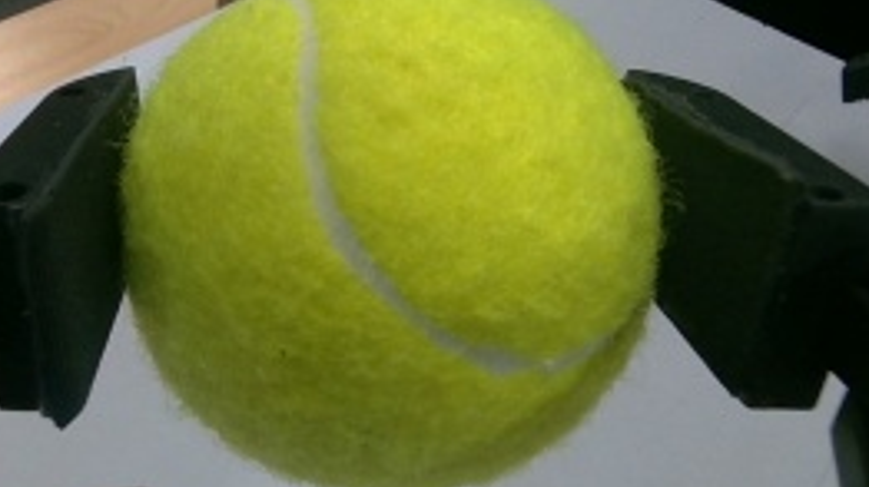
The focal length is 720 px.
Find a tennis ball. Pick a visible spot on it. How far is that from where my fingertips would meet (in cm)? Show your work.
Where the fingertips would meet: pixel (363, 151), depth ≈ 10.8 cm
Tennis ball: pixel (393, 173), depth ≈ 7.5 cm
Ahead = object depth - fingertip depth = 7.5 - 10.8 = -3.3 cm
Right of the fingertips ≈ 0.2 cm
Down from the fingertips ≈ 0.4 cm
Total distance = √(ahead² + right² + down²) = √((-3.3)² + 0.2² + 0.4²) = 3.3 cm
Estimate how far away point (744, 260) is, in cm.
8.4
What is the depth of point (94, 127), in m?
0.091
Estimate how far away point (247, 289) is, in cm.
7.9
